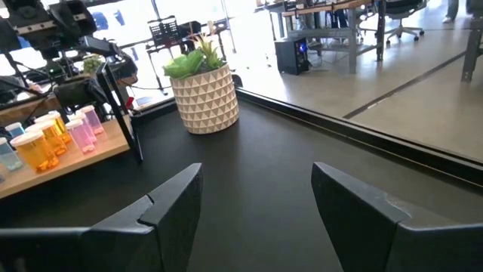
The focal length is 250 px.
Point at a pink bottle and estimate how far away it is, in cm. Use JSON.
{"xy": [87, 110], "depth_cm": 50.4}
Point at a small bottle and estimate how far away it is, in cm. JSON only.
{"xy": [74, 125], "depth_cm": 44.2}
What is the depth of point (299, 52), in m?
3.217
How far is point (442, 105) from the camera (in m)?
1.875
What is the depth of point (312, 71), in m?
3.347
